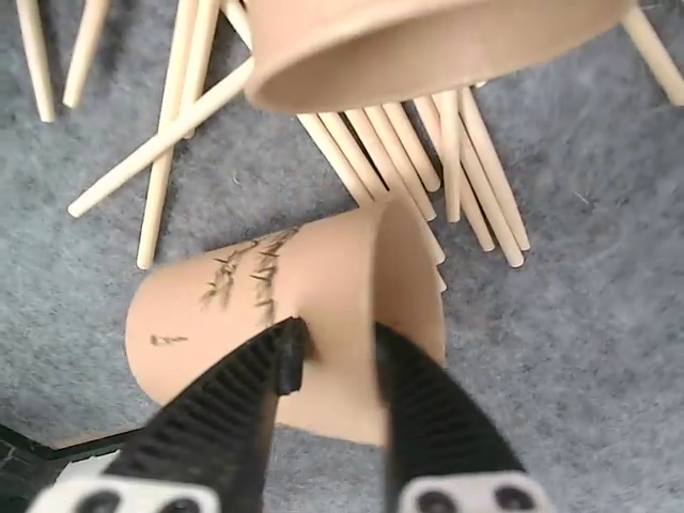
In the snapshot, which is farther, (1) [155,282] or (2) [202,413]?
(1) [155,282]

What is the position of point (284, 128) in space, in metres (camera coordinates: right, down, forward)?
(-0.023, -0.043, 0.163)

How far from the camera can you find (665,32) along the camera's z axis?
0.147 m

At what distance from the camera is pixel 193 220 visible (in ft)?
0.590

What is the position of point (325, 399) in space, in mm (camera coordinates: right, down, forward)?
(-8, 40, 135)

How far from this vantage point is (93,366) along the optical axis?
0.698ft

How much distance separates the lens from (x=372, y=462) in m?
0.236

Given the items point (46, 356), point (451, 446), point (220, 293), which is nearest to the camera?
point (451, 446)

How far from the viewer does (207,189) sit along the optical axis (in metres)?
0.174

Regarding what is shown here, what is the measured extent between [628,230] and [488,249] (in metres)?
0.051

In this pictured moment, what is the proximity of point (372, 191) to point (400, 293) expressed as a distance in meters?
0.040

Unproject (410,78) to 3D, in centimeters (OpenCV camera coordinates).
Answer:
(1.7, -5.2, 14.1)

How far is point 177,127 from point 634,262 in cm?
17.0

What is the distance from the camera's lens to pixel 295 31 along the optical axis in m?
0.075

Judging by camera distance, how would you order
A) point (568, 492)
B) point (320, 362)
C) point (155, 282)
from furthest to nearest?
point (568, 492) > point (155, 282) > point (320, 362)

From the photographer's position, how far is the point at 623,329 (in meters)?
0.197

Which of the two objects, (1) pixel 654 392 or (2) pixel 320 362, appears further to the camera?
(1) pixel 654 392

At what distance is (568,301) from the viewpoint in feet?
0.630

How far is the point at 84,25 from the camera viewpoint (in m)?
0.141

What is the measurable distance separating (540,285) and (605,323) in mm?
34

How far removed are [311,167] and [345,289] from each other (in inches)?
2.33

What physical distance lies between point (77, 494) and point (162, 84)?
0.417ft

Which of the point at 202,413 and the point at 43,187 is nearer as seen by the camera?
the point at 202,413
